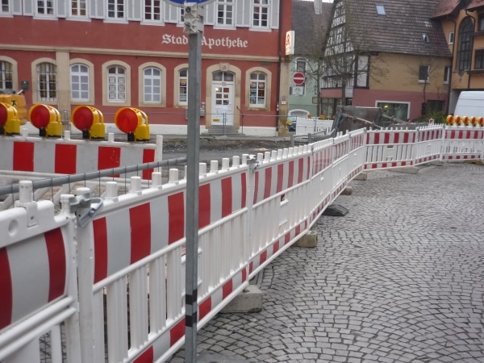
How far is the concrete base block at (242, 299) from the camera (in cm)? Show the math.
Edge pixels: (221, 310), (262, 308)
Physical size ≈ 35.3 cm
Size in the image = √((262 − 221)² + (310 − 308)²) = 41 px
Focal length ≈ 550 px
Depth = focal length × physical size ÷ size in the image = 550 × 35.3 ÷ 41 = 473.5 cm
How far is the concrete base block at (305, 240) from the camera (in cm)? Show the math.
Edge pixels: (293, 244), (317, 244)
Physical size ≈ 29.8 cm
Size in the image = 317 − 293 = 24 px
Depth = focal length × physical size ÷ size in the image = 550 × 29.8 ÷ 24 = 682.9 cm
